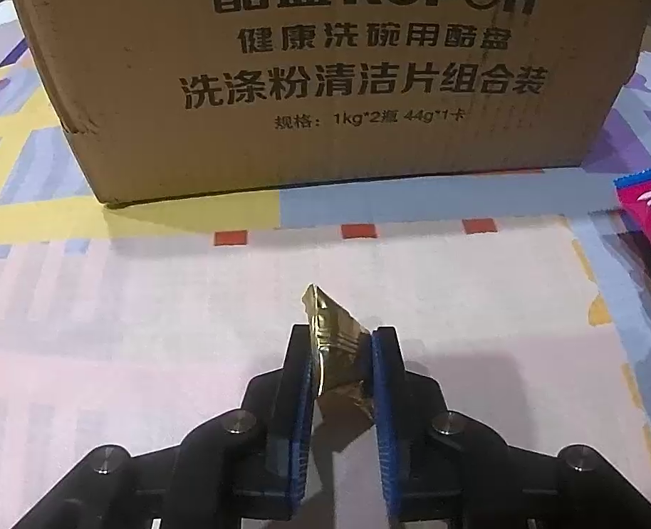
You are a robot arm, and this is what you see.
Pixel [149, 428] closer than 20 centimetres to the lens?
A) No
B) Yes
B) Yes
